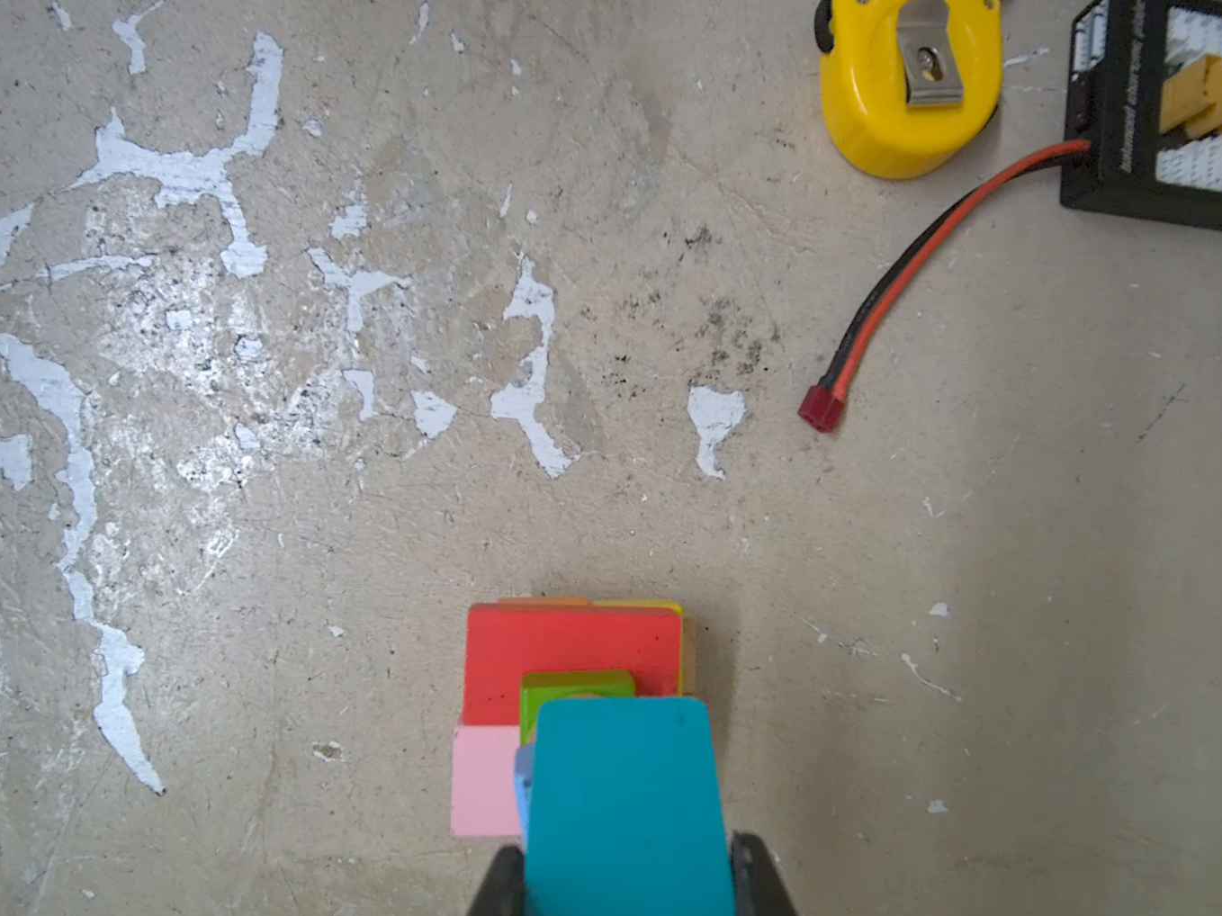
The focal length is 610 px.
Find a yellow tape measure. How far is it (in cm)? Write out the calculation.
Position in the image: (912, 61)
Edge pixels: (822, 89), (999, 89)
Apparent size = 999 − 822 = 177 px
True size ≈ 5.7 cm
Distance from the camera = focal length × true size / apparent size = 610 × 5.7 / 177 = 19.6 cm
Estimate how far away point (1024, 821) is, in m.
0.241
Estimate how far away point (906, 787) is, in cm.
23.3
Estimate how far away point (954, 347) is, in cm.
22.9
